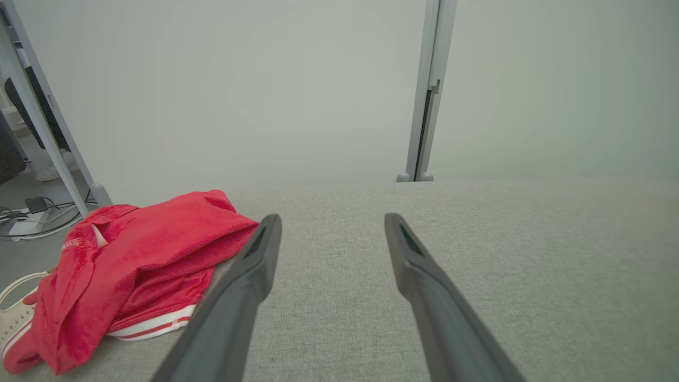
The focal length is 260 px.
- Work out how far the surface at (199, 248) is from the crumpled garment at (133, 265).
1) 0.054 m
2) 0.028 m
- 1) 0.054 m
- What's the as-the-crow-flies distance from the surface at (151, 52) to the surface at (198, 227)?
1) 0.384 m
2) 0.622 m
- 2) 0.622 m
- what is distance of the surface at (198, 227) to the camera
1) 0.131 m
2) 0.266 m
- 2) 0.266 m
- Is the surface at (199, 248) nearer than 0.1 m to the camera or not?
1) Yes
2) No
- 2) No
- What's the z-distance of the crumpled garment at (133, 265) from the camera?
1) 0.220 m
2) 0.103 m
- 1) 0.220 m
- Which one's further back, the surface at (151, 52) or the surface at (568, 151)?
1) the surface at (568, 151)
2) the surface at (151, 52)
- 1) the surface at (568, 151)
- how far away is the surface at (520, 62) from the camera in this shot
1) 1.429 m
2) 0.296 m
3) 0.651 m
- 3) 0.651 m
